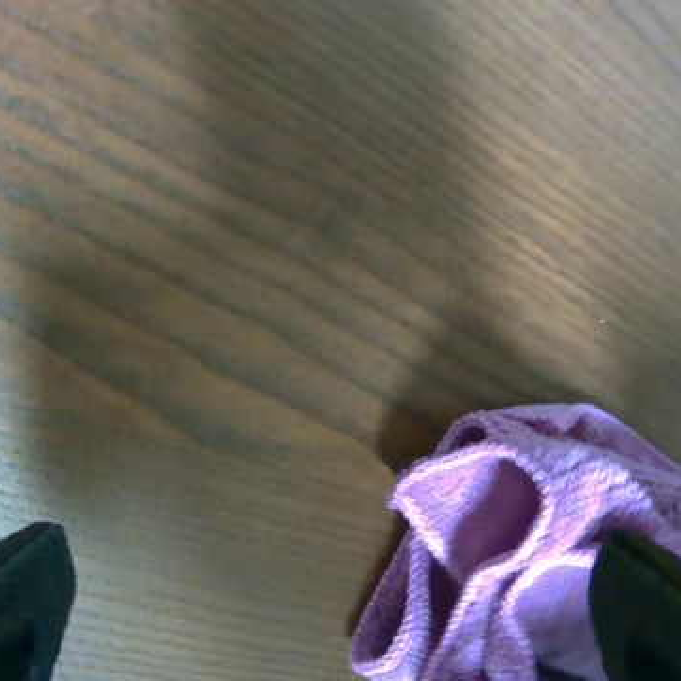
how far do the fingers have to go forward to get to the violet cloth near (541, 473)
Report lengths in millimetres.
about 54mm
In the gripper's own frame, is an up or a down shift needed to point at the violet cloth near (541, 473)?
down
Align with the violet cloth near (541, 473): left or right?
right
